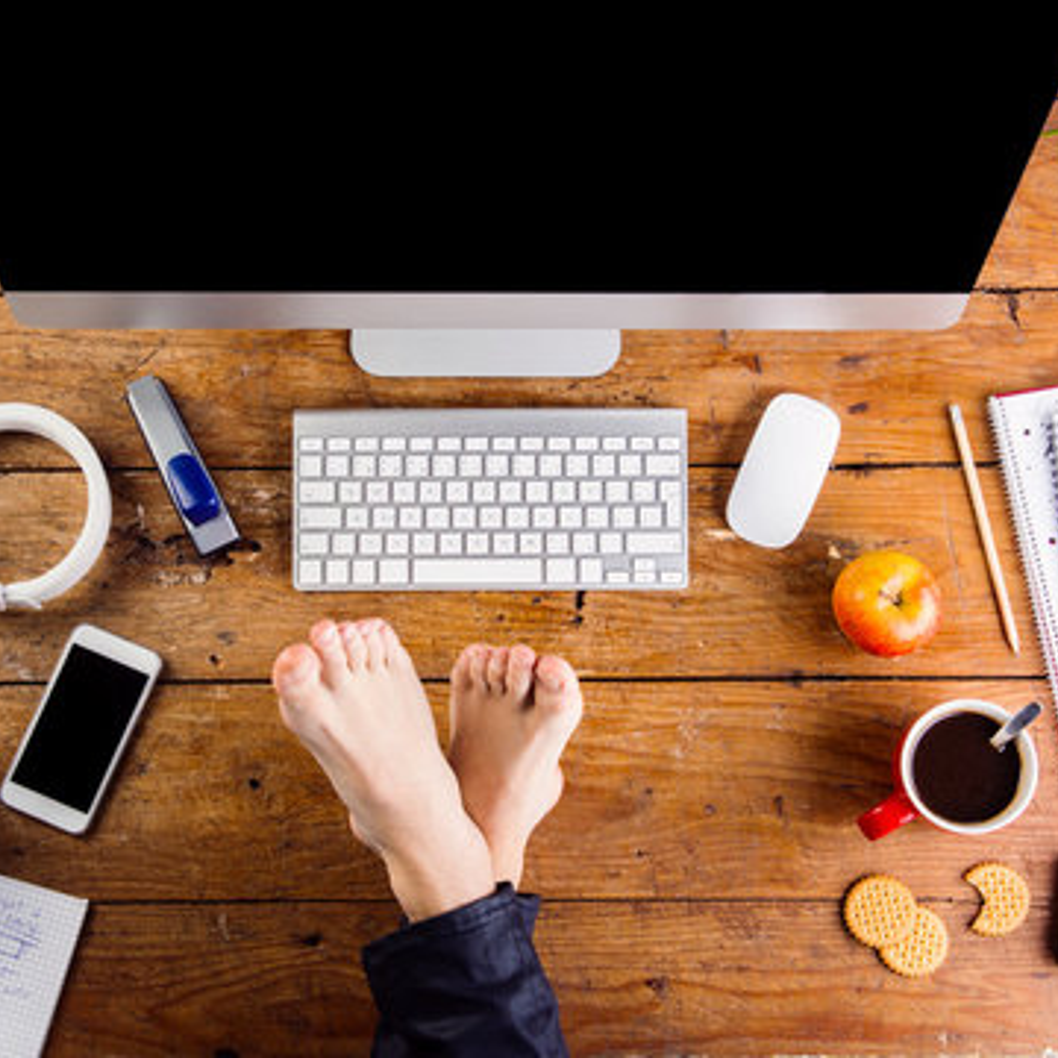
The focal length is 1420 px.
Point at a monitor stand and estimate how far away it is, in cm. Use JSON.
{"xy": [486, 354], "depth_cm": 103.4}
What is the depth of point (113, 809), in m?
0.99
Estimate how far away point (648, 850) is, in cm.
100.0
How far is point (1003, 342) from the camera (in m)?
1.06
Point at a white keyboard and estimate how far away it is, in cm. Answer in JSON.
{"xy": [492, 501], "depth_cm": 101.1}
